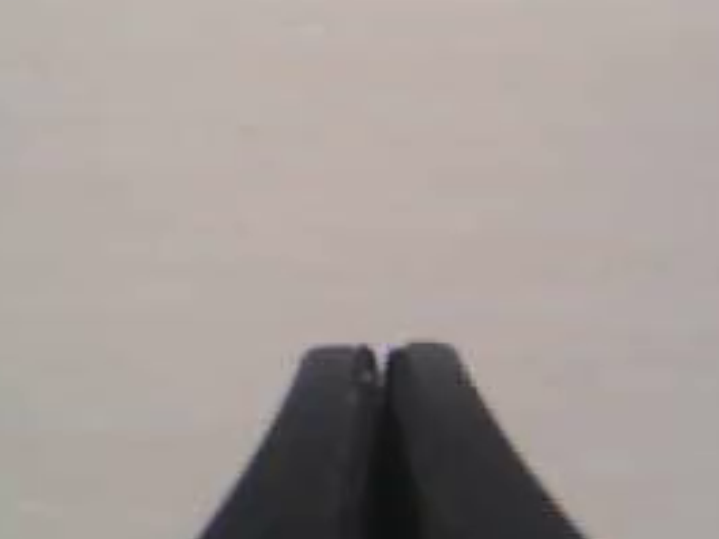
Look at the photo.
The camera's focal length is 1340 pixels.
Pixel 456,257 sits 42.0cm from the camera.
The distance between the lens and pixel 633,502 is 34.3cm.
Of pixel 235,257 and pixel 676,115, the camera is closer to pixel 235,257.
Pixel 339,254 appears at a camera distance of 41.6cm.
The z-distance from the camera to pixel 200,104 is 47.0cm.
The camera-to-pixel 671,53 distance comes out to 51.4cm.
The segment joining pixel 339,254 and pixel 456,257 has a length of 3.7cm.
